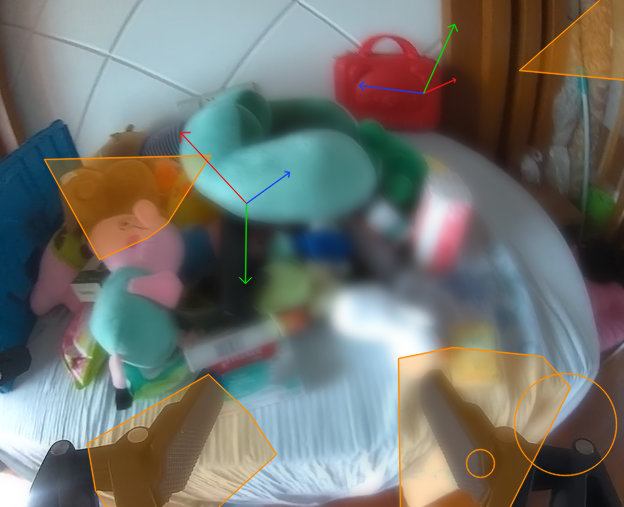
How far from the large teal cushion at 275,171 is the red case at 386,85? Measured point to point, the red case at 386,85 and the large teal cushion at 275,171 are 597 mm apart.
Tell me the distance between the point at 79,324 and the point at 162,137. The estimated distance from the point at 162,137 to the point at 79,324 is 604 mm.
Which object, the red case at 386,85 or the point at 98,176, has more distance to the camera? Of the red case at 386,85 and the point at 98,176, the one with the larger depth is the red case at 386,85.
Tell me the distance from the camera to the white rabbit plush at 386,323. The white rabbit plush at 386,323 is at a depth of 292 mm.
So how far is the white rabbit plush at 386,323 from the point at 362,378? The estimated distance from the point at 362,378 to the white rabbit plush at 386,323 is 64 mm.
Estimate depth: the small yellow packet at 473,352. The camera sees the small yellow packet at 473,352 at a depth of 272 mm.
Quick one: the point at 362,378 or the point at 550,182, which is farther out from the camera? In terms of distance to the camera, between the point at 550,182 and the point at 362,378 the larger belongs to the point at 550,182.
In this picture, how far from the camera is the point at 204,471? The point at 204,471 sits 236 mm from the camera.
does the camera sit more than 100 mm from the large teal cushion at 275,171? yes
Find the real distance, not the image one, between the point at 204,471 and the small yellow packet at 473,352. From the point at 204,471 to the small yellow packet at 473,352 it is 309 mm.
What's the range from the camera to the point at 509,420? The point at 509,420 is at a depth of 232 mm.
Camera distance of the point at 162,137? The depth at the point at 162,137 is 753 mm.
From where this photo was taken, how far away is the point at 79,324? The point at 79,324 is at a depth of 347 mm.
